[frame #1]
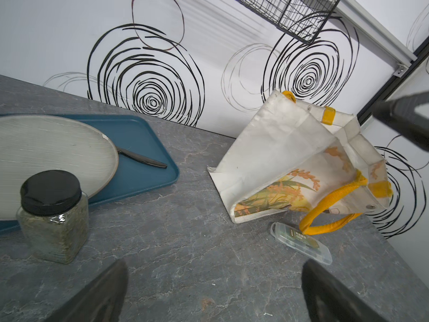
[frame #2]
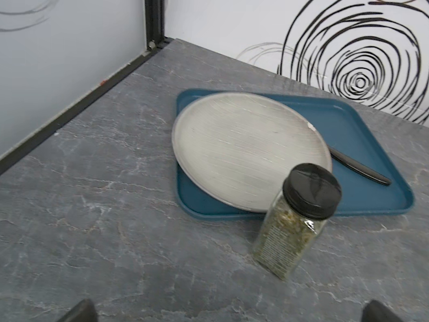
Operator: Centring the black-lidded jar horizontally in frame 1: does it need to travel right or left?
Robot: right
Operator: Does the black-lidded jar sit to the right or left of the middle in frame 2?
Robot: right
